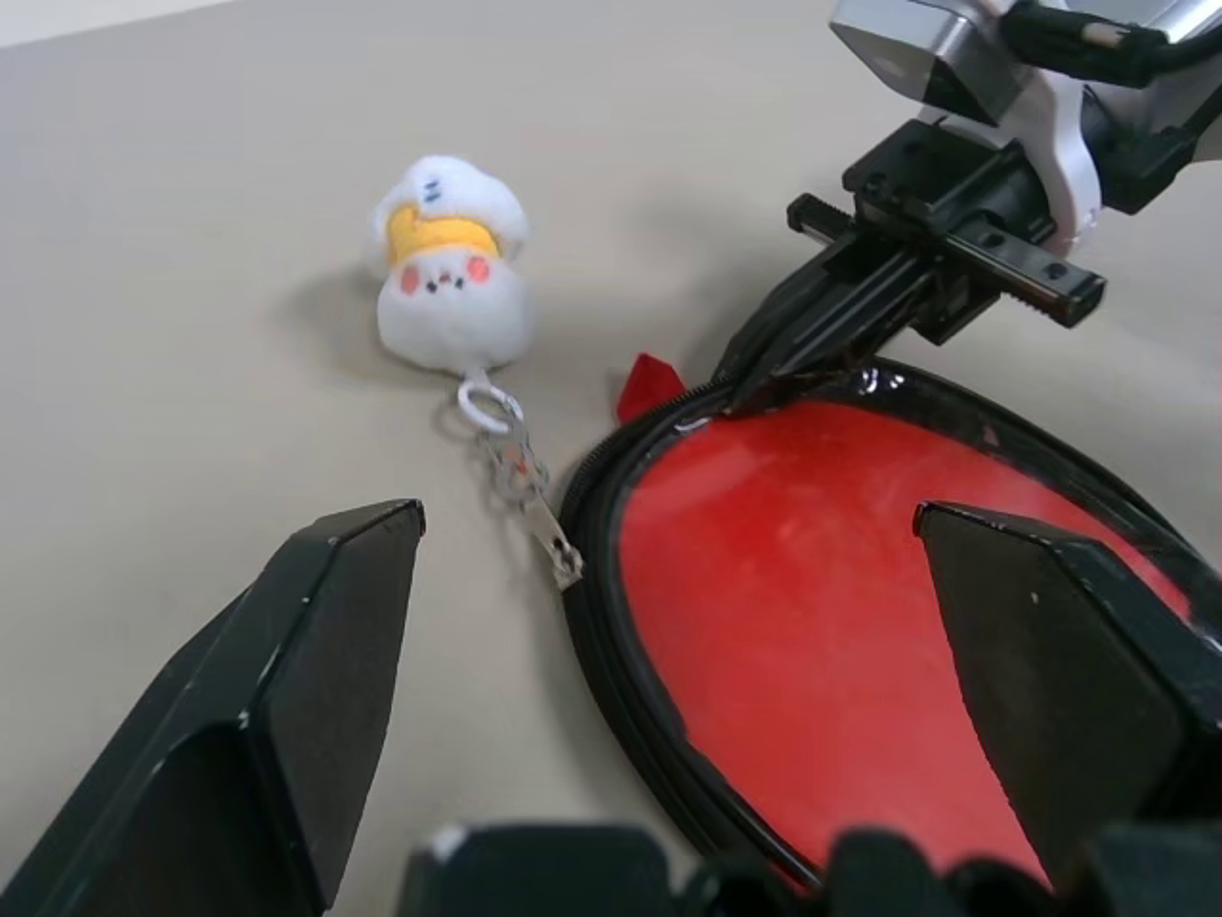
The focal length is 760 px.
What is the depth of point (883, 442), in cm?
24.4
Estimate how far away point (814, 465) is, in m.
0.23
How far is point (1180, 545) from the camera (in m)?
0.23
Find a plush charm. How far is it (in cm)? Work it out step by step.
Location: (455, 314)
Opposite edges: (444, 158), (458, 375)
Size in pixels = √((458 − 444)² + (375 − 158)²) = 217 px
Actual size ≈ 7.3 cm
Depth = focal length × actual size / size in pixels = 760 × 7.3 / 217 = 25.6 cm
